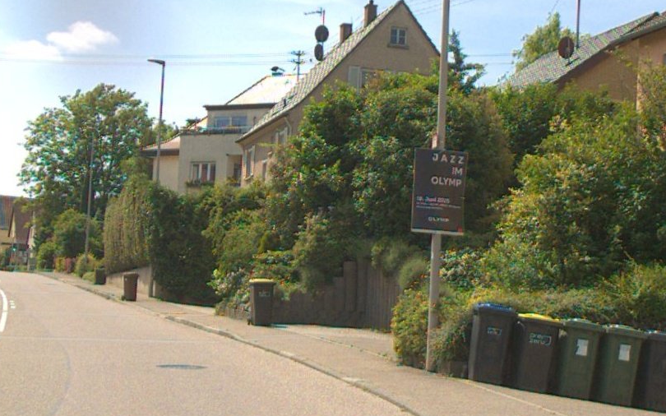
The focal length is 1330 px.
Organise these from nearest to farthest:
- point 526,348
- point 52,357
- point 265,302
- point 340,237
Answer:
1. point 526,348
2. point 52,357
3. point 265,302
4. point 340,237

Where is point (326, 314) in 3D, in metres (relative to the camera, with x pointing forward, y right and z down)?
(33.54, -0.15, 2.57)

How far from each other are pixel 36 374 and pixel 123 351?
5.09 meters

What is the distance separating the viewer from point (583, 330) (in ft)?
61.1

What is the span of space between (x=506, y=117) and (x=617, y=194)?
51.1ft

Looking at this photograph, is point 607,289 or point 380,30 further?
point 380,30

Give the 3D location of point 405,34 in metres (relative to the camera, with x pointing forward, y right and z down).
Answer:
(57.64, 3.12, -7.10)

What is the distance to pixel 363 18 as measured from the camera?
199 ft

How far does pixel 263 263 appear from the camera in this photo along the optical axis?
35.9m

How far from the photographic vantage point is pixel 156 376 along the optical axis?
19.1 m

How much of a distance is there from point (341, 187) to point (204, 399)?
17597 millimetres

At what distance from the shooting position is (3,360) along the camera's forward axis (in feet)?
71.2

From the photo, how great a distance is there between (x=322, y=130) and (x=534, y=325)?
1699 cm

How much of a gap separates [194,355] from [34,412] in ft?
30.4

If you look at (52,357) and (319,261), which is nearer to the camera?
(52,357)

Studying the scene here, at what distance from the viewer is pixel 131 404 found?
1539cm

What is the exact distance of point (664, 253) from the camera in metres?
21.4

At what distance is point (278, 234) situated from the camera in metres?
36.2

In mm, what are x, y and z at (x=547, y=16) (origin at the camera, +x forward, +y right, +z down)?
(65365, 10463, -8898)

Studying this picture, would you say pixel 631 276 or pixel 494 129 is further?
pixel 494 129

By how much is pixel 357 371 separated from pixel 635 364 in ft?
14.1

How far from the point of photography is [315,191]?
1364 inches

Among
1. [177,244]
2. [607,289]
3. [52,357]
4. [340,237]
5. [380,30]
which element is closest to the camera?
[607,289]
